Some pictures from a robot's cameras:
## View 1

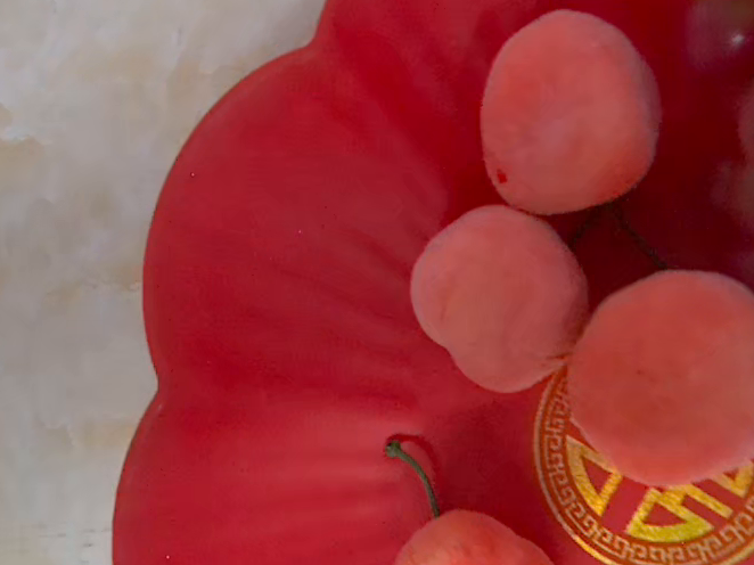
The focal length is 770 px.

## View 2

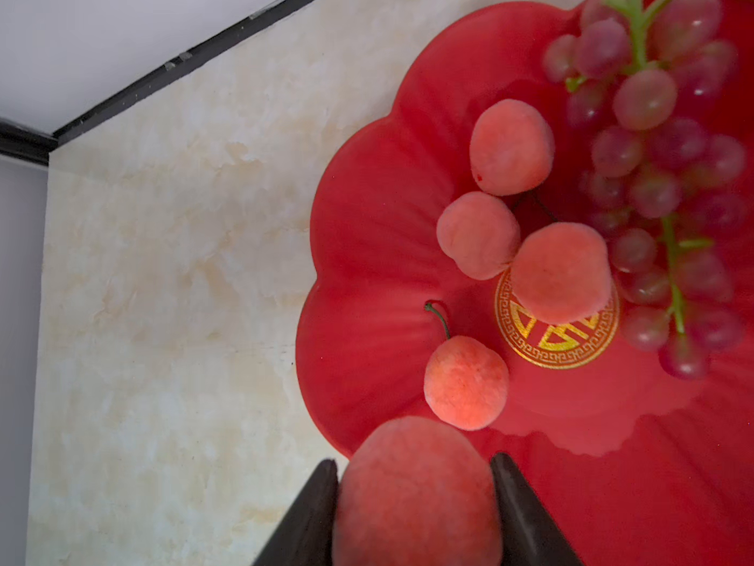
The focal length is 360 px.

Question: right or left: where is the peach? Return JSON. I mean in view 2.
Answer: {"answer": "right"}

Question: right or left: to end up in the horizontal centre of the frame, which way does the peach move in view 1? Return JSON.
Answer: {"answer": "left"}

